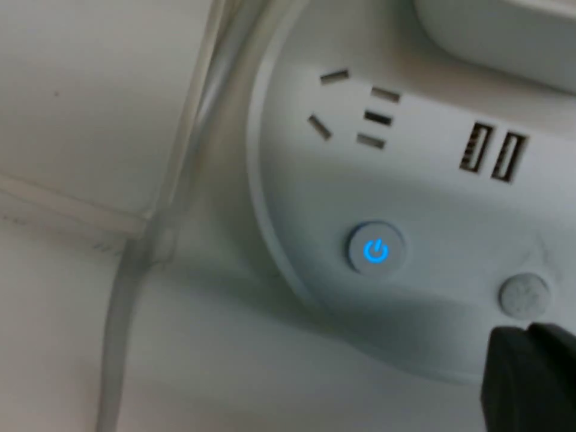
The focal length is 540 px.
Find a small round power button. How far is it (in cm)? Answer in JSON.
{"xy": [375, 246], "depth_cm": 14.7}
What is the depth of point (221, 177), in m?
0.182
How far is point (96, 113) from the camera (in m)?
0.141
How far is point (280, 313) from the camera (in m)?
0.186
